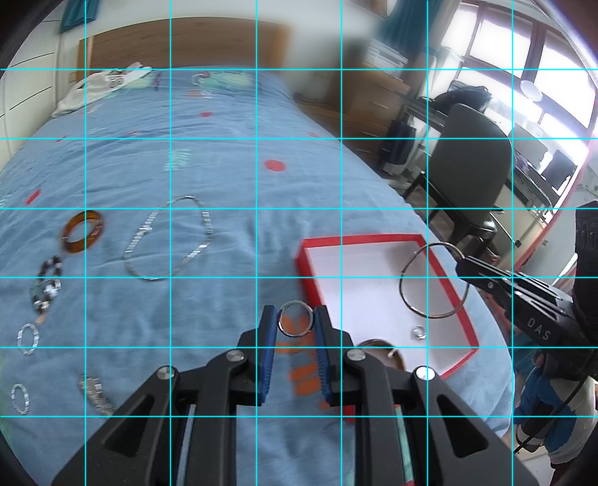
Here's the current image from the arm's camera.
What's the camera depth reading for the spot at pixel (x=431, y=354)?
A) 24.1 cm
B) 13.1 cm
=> A)
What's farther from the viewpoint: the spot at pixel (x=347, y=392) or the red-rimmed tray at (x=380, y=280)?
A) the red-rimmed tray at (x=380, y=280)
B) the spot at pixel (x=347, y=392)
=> A)
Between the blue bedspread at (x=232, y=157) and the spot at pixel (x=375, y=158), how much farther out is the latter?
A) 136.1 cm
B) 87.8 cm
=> A)
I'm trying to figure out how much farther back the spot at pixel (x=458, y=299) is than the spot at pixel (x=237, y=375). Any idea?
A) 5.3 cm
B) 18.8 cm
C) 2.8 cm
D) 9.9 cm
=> B)
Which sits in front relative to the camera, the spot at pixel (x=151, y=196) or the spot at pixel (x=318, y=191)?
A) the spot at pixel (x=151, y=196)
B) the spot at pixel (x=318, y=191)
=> A)
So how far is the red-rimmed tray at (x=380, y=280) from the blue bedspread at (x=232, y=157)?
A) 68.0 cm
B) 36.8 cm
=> B)
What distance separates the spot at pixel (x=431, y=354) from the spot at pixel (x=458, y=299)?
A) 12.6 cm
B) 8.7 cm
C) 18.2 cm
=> B)
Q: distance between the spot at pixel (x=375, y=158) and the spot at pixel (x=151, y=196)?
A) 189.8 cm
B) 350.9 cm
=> A)
